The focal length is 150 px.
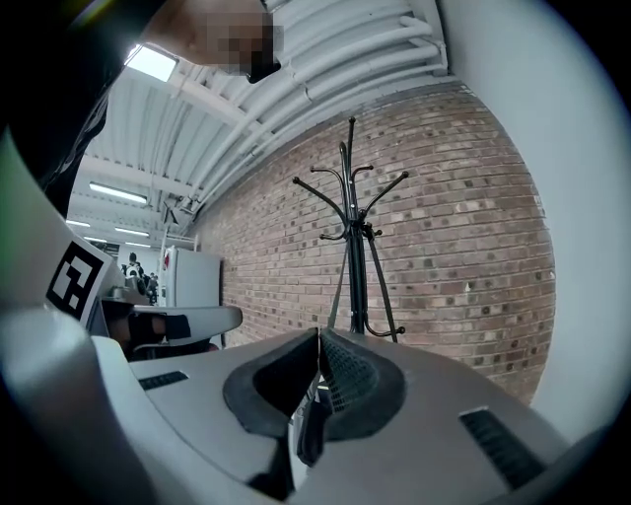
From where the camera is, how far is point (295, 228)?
104.8 cm

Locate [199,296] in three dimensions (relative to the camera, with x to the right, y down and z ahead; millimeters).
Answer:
(-1277, 465, 1337)

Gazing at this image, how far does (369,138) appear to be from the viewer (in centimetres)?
81.0

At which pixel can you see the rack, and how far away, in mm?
[352, 232], 443 mm

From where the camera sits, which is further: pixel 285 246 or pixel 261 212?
pixel 261 212

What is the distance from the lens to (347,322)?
2.466 feet

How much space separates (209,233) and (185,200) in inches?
34.56

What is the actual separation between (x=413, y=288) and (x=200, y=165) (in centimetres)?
304.2

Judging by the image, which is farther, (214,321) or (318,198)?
(318,198)

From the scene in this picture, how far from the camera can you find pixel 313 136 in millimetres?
1107

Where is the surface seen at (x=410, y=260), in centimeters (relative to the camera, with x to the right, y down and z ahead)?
(43.5, 3.4, 62.4)

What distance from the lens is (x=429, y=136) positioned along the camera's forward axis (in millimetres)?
598

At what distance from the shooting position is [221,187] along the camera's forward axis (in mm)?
2030

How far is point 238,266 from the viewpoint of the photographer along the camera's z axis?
144.1cm

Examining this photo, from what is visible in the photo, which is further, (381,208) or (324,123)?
(324,123)

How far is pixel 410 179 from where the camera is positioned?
654 millimetres

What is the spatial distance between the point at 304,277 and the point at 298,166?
91.4cm

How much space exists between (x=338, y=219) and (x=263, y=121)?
1563 millimetres
